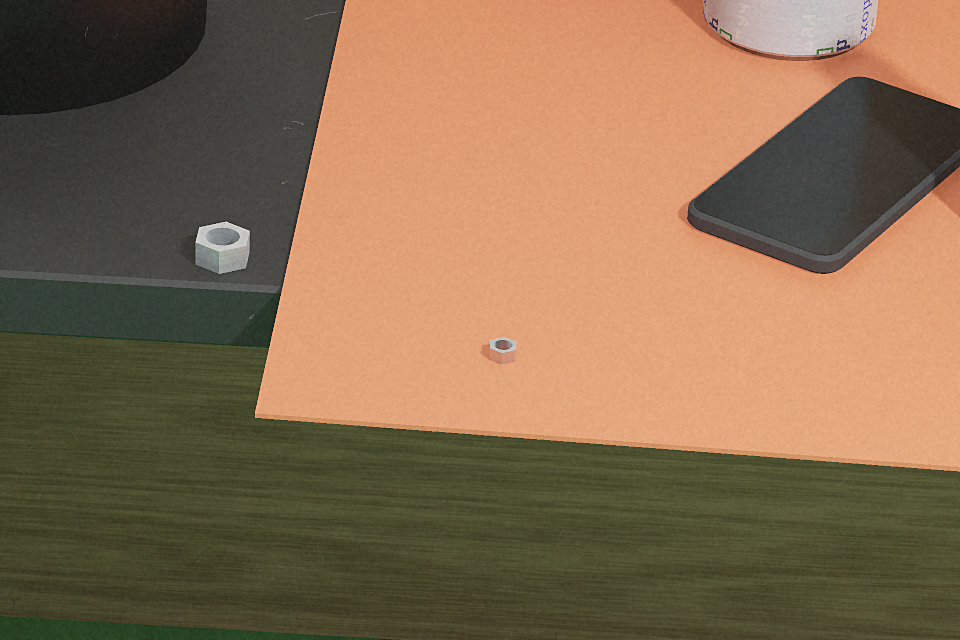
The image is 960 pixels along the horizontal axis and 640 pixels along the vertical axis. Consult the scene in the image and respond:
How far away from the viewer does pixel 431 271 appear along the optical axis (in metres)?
1.390

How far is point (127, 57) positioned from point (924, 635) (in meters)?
0.975

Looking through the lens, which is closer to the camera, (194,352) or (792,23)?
(792,23)

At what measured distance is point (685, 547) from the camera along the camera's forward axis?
228.3 centimetres

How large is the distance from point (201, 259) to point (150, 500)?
35.76 inches

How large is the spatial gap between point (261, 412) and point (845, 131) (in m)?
0.305

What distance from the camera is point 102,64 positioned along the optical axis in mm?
1482

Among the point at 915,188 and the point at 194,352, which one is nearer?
the point at 915,188

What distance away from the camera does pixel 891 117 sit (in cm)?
149.0

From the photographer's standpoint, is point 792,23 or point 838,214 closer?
point 838,214

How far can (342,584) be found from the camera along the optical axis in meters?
2.308

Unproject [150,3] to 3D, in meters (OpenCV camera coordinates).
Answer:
(-0.134, -0.128, 1.485)

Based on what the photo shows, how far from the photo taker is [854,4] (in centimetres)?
153.5

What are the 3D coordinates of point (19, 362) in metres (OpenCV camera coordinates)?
(-0.280, 0.026, 2.228)

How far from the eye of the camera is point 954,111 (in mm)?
1497

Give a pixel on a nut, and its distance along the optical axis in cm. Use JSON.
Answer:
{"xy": [222, 247], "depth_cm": 138.2}

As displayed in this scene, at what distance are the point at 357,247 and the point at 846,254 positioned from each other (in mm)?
187

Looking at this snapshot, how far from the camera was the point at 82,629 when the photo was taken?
91.52 inches
